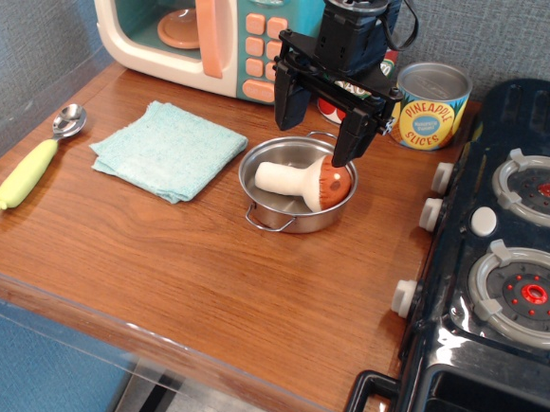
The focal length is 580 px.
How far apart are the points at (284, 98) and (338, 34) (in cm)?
7.0
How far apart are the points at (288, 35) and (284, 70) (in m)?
0.025
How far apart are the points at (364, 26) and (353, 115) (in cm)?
5.5
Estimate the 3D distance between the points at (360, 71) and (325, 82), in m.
0.028
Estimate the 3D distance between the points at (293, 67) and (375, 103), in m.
0.068
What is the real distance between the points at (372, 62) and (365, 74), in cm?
1.6
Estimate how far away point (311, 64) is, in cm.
41.6
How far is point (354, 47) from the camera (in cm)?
36.1
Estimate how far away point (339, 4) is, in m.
0.343
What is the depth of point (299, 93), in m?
0.426
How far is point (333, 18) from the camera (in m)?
0.359
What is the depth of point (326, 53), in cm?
37.5
